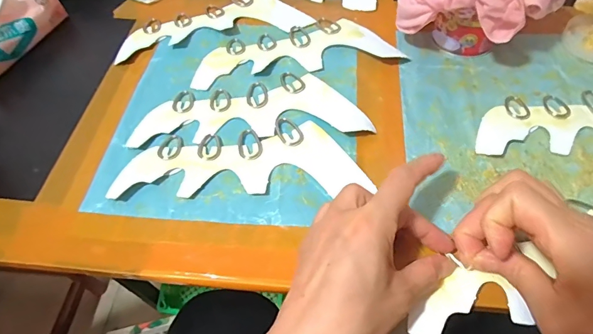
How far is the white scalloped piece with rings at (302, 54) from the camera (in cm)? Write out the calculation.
Edge pixels: (190, 87), (405, 54)
Physical size ~ 23.1 cm
Apparent size = sqrt((405 - 190)**2 + (87 - 54)**2) = 218 px
Focal length ~ 400 px
Depth = focal length * physical size / apparent size = 400 * 23.1 / 218 = 42.4 cm
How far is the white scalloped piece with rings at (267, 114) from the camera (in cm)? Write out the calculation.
Edge pixels: (127, 139), (372, 123)
Physical size ~ 23.2 cm
Apparent size = sqrt((372 - 127)**2 + (139 - 123)**2) = 246 px
Depth = focal length * physical size / apparent size = 400 * 23.2 / 246 = 37.7 cm
